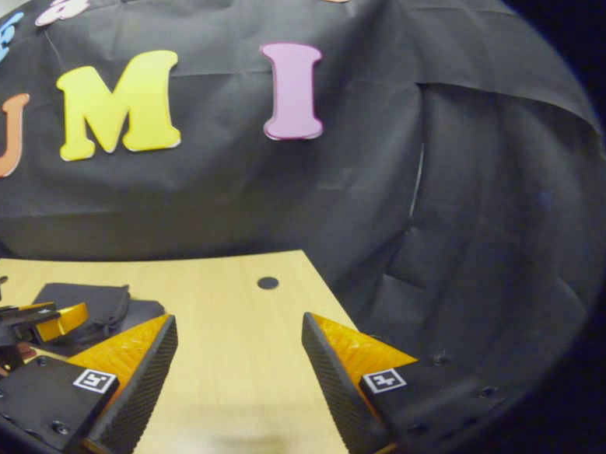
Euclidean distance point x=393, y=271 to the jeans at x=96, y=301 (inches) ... 37.8
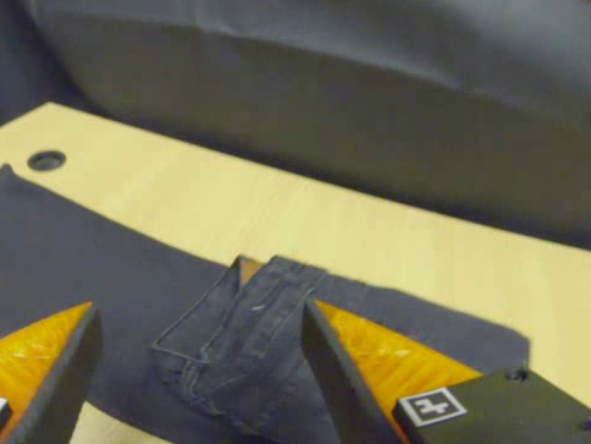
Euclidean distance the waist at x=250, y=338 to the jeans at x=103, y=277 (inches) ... 5.8
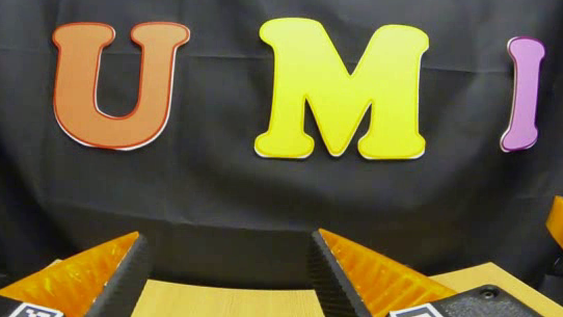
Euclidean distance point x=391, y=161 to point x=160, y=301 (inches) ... 21.9
